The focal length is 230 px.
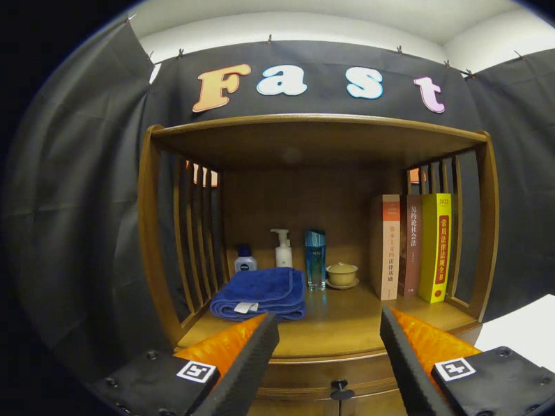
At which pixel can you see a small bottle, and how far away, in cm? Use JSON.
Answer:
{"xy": [245, 258], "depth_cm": 60.8}

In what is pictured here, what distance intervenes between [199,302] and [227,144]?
0.380m

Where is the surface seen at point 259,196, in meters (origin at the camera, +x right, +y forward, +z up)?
(-0.052, 0.657, 0.039)

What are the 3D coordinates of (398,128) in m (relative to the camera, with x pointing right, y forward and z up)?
(0.177, 0.296, 0.146)

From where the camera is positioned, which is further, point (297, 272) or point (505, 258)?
point (505, 258)

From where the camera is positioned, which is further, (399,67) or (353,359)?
(399,67)

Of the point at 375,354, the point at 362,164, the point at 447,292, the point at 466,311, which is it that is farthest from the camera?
the point at 362,164

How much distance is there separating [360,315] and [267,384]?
249mm

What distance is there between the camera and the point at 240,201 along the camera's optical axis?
662 mm

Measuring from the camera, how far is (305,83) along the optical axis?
3.061 ft

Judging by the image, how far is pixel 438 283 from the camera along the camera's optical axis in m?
0.374

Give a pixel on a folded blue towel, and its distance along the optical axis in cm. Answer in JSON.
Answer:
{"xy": [259, 293], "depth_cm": 43.3}

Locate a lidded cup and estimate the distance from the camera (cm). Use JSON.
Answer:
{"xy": [341, 274], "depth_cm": 53.8}

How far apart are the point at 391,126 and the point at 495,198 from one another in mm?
224

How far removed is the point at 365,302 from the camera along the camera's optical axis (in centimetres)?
44.9

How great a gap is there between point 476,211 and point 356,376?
3.311 feet

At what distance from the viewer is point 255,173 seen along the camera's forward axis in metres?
0.660

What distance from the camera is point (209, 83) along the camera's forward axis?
3.191 ft

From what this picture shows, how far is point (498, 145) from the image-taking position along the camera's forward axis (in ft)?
2.522

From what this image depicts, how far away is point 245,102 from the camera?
3.128ft
